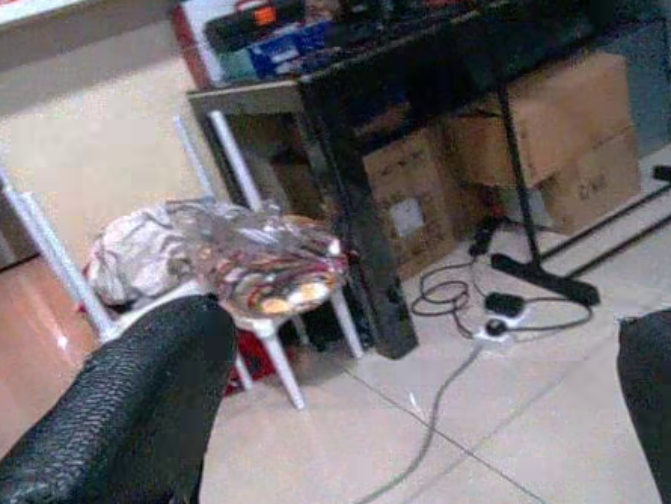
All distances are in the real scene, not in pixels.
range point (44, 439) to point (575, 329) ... 1.33 m
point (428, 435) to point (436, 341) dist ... 0.30 m
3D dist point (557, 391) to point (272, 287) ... 0.60 m
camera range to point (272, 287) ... 1.26 m
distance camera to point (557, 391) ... 1.13 m
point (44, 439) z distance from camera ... 0.07 m
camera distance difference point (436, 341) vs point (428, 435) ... 0.26 m
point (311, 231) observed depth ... 1.29 m
